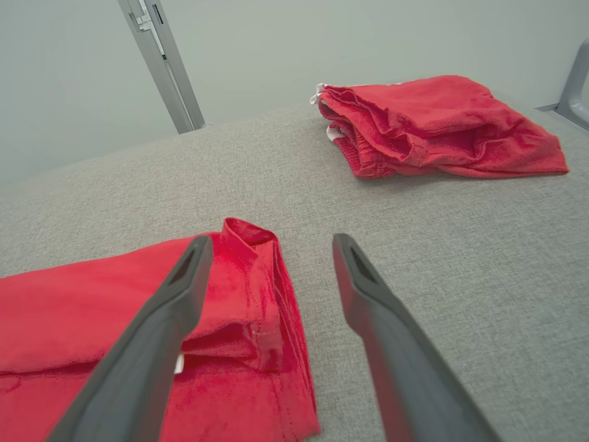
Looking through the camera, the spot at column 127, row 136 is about 66.5 centimetres away.
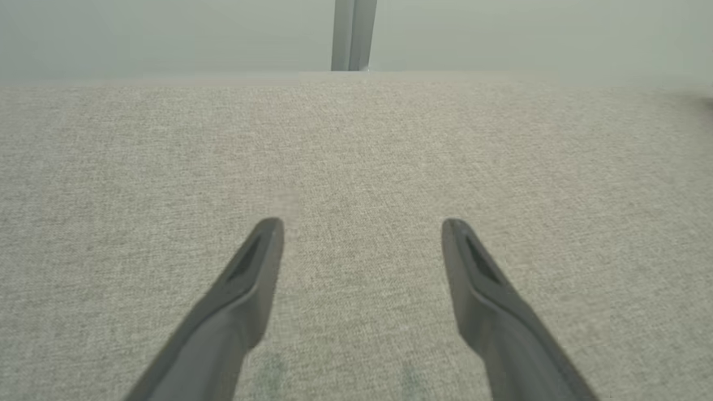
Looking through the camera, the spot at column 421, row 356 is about 13.8 centimetres away.
